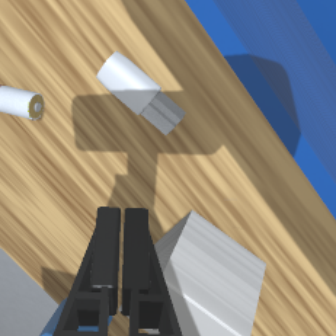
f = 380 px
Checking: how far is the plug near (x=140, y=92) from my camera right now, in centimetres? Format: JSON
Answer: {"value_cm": 15.9}
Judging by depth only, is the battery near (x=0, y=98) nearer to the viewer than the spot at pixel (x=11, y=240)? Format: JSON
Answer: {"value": true}
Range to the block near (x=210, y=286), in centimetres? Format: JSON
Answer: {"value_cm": 18.1}
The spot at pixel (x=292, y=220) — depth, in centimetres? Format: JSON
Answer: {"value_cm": 18.7}
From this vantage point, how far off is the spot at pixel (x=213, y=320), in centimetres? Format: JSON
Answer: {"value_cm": 17.3}
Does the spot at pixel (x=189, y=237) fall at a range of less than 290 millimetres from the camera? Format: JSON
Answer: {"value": true}
